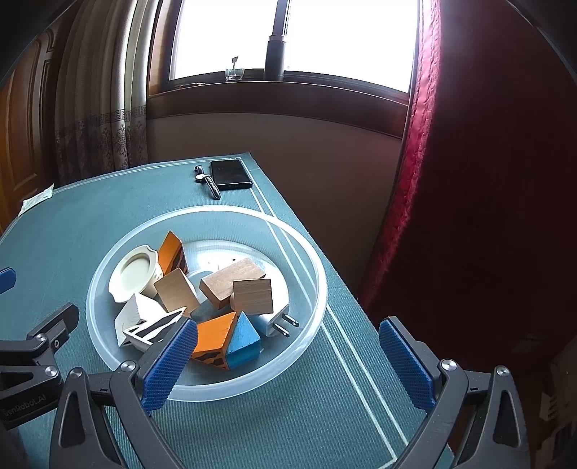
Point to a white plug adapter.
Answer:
[278, 319]

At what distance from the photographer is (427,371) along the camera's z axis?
0.063 m

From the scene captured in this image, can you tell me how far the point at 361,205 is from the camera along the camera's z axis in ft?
2.296

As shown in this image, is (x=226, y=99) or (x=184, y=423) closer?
(x=184, y=423)

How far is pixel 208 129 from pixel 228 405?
2.700 ft

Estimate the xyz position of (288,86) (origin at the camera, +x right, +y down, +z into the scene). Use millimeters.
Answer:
(-4, -515, 543)

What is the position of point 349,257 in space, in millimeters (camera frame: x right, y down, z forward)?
(226, 13, 822)

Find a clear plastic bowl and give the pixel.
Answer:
(310,267)

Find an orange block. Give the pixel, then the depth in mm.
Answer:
[213, 335], 136 mm

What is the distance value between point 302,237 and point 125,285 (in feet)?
0.616

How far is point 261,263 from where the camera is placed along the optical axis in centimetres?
24.5

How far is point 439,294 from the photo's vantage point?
43.4 centimetres

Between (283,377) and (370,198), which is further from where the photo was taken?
(370,198)

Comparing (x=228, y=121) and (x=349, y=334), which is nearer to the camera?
(x=349, y=334)

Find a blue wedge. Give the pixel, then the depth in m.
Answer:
(243, 341), 0.140 m

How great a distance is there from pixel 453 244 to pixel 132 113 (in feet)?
3.878

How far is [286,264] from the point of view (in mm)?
249

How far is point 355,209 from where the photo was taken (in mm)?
714

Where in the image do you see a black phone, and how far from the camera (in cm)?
(231, 175), 42.1 cm

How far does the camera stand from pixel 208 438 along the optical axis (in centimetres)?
10.4

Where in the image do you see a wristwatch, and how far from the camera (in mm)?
(207, 180), 372 mm

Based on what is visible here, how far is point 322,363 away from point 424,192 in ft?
1.256

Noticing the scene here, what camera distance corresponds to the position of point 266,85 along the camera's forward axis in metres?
0.552
